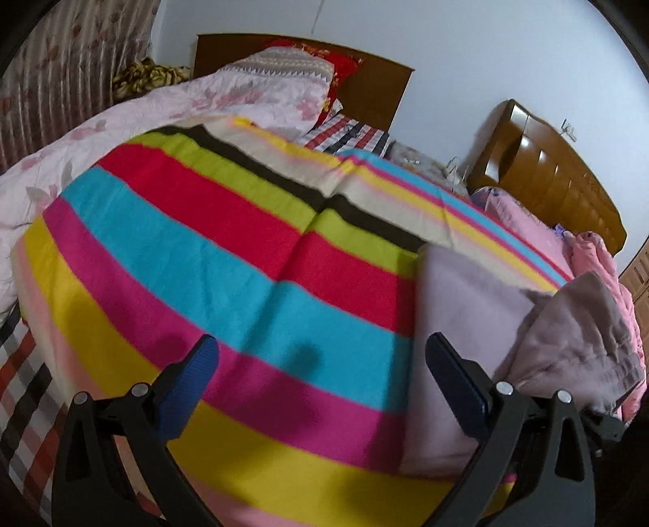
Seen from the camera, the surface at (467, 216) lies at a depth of 41 cm.
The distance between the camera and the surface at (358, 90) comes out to 119 cm.
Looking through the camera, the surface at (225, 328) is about 16 cm away.
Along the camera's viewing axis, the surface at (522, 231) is 82 cm out.
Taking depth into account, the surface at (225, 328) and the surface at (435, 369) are 13 cm apart.
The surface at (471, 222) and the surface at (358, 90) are 123 cm apart.
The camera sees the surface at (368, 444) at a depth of 13 cm.
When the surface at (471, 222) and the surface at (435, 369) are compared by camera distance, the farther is the surface at (471, 222).
